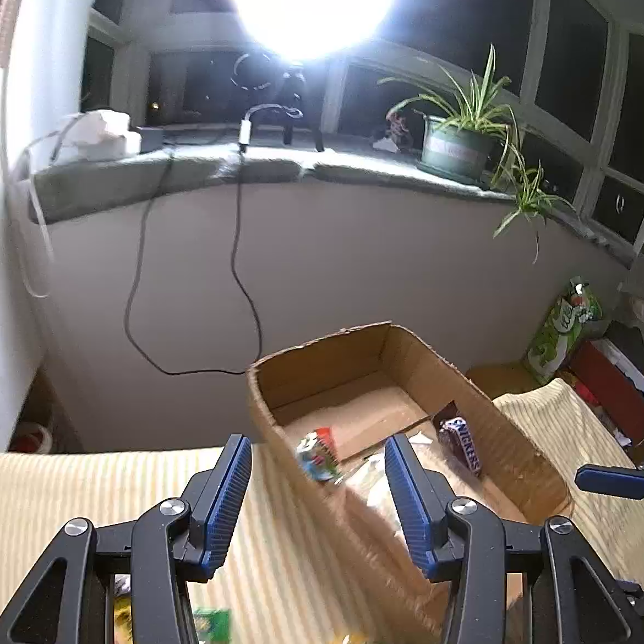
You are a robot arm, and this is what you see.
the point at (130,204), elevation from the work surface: 121 mm
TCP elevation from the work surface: 136 mm
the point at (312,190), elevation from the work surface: 134 mm
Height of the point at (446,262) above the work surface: 31 mm
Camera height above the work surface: 247 mm
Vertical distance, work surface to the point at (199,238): 63 mm
